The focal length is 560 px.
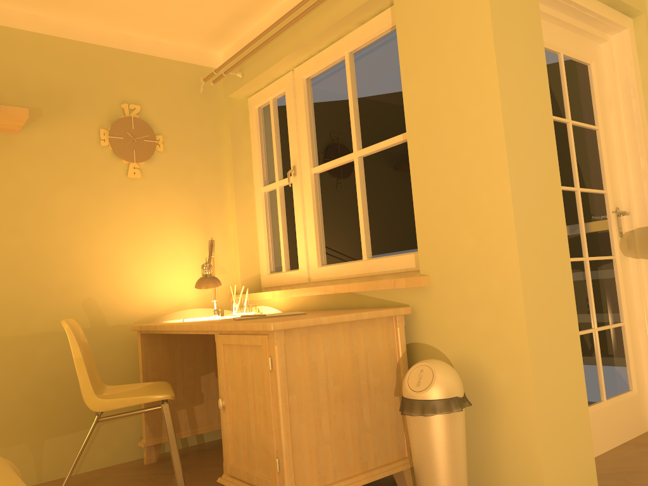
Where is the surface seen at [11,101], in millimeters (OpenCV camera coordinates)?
(-1590, -720, 2857)

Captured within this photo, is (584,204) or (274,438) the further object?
(584,204)

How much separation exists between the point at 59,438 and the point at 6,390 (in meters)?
0.36

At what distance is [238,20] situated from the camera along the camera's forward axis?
3224 millimetres

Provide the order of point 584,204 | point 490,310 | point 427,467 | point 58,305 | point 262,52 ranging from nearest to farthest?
point 427,467 → point 490,310 → point 584,204 → point 58,305 → point 262,52

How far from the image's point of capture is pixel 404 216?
2582 mm

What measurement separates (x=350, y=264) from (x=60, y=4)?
201 cm

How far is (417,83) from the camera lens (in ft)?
7.55

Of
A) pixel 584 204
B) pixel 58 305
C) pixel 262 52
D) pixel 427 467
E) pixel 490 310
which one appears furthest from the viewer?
pixel 262 52

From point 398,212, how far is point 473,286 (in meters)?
0.64

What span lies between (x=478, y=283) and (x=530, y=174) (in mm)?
440

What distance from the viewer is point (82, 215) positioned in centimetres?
300

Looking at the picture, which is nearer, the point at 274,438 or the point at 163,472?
the point at 274,438

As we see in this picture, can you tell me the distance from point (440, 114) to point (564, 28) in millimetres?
1041

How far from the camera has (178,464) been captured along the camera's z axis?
7.46 feet

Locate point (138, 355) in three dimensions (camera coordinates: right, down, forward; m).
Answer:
(-0.98, 0.59, 2.96)

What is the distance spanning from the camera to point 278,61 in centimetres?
311

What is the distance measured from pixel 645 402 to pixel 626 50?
5.86 feet

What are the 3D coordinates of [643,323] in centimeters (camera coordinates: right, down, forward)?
(160, 40, 281)

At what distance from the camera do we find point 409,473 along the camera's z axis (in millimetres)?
2214

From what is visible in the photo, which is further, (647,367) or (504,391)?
(647,367)

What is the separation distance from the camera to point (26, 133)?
2880mm

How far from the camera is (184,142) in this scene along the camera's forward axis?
3413mm
